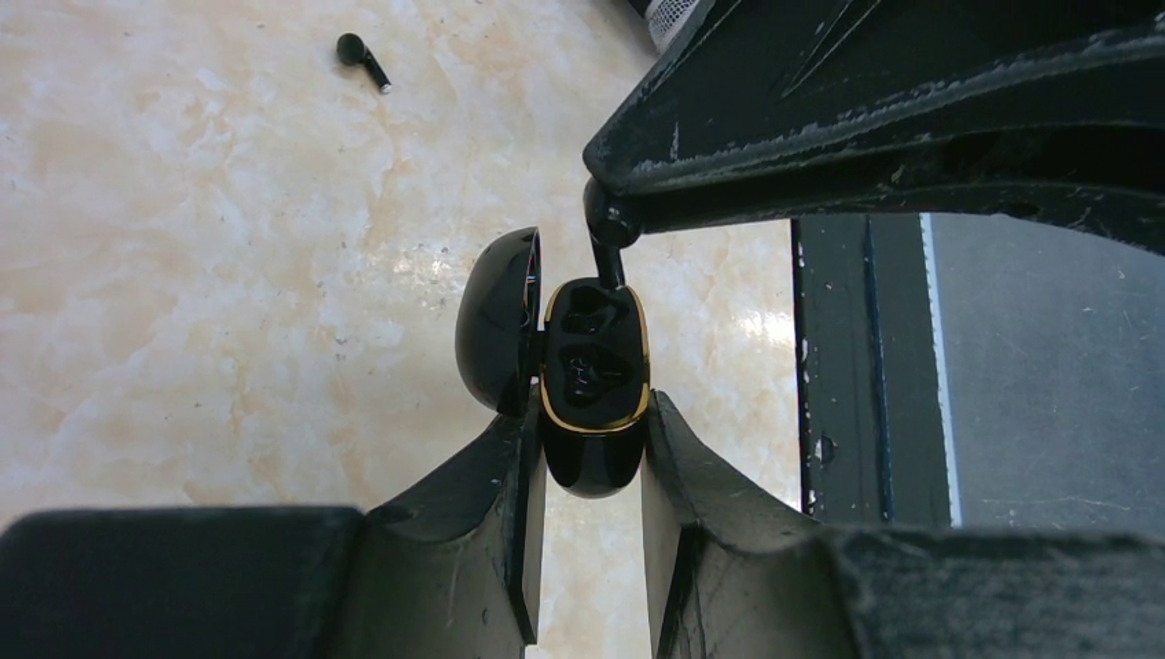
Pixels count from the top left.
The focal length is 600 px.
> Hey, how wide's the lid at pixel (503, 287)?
Approximately 1.6 cm
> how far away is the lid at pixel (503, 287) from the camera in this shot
Approximately 11.9 cm
